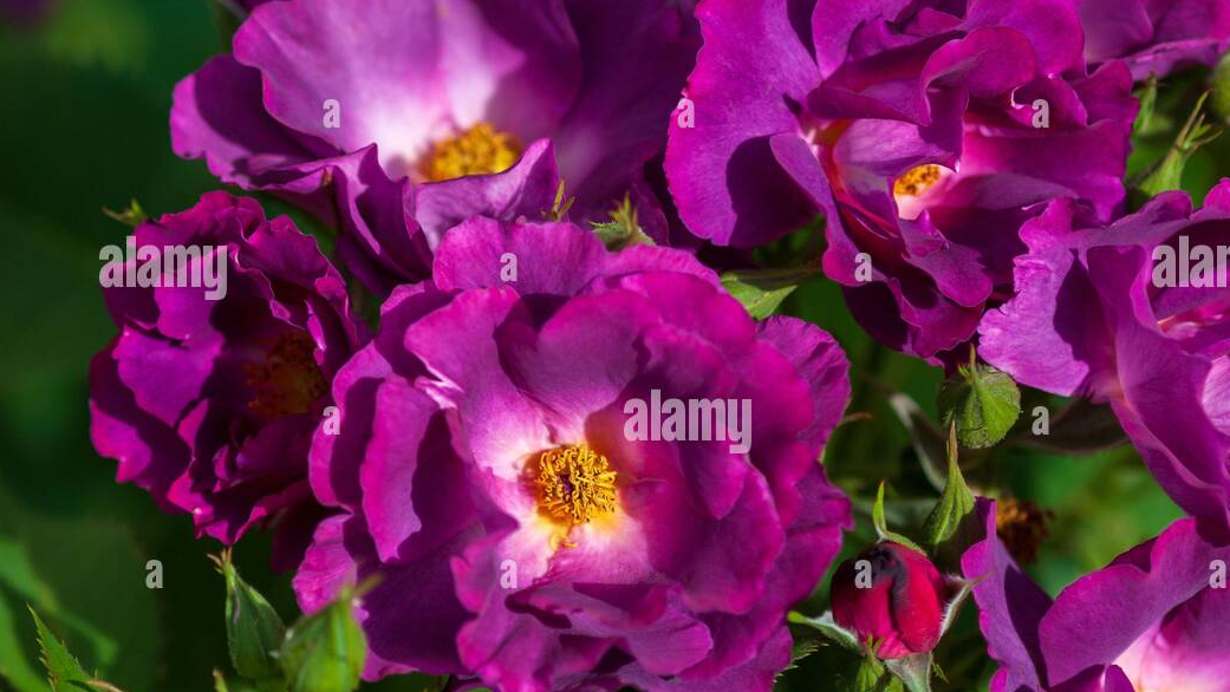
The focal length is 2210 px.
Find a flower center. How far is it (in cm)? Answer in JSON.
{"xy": [470, 154], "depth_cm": 30.2}
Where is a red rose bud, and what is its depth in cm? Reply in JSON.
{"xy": [891, 600], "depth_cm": 25.0}
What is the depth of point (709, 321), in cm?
24.2
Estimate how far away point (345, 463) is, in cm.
24.4
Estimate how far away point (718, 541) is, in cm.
24.8
